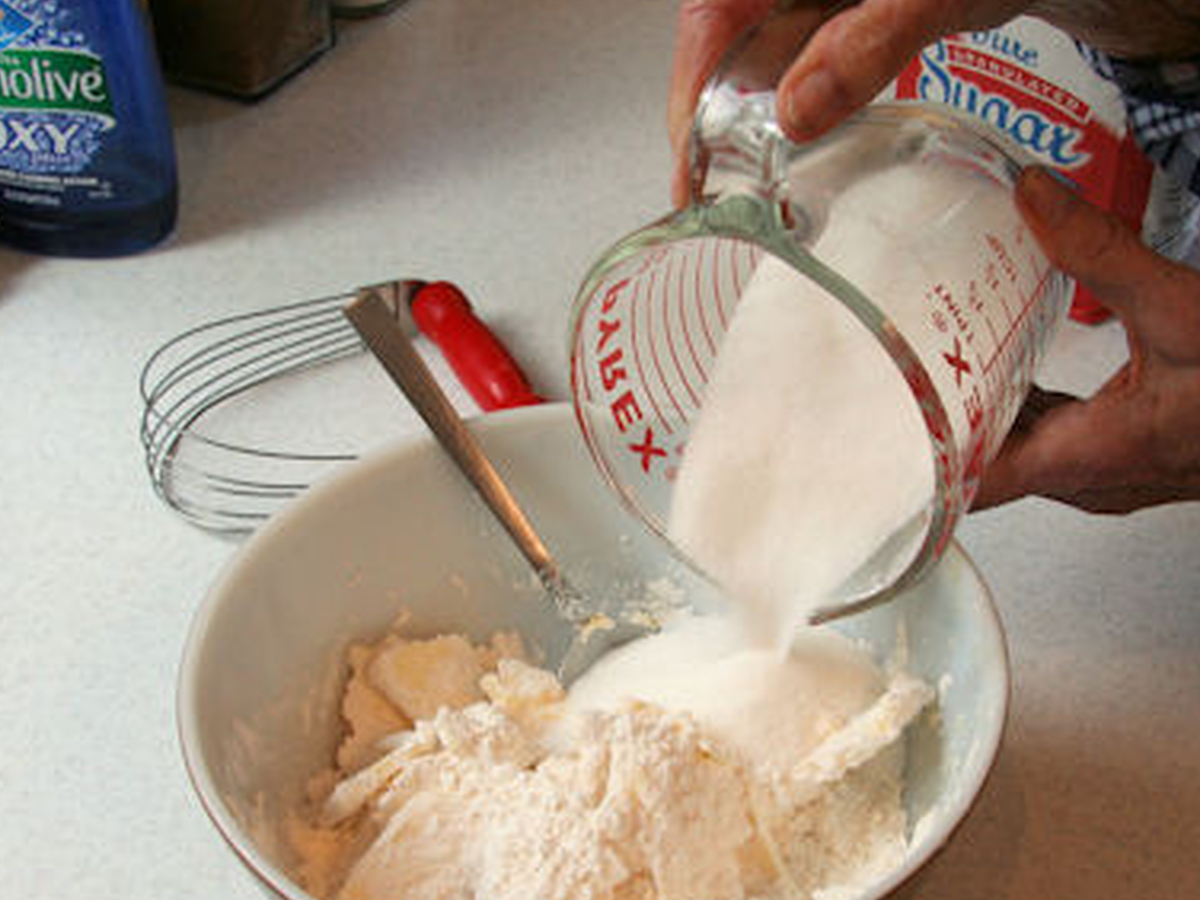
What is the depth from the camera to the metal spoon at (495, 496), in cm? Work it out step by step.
Opposite edges: (381, 287), (605, 655)
Physical span parallel to the image plane ≈ 21.1 cm
Span in the image = √((605 - 381)² + (655 - 287)²) = 431 px
Focal length ≈ 1540 px
Depth = focal length · physical span / span in the image = 1540 · 21.1 / 431 = 75.4 cm
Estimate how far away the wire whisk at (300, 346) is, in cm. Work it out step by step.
Opposite edges: (147, 479), (486, 323)
Physical span parallel to the image plane ≈ 22.5 cm
Span in the image = √((486 - 147)² + (479 - 323)²) = 373 px
Depth = focal length · physical span / span in the image = 1540 · 22.5 / 373 = 92.9 cm
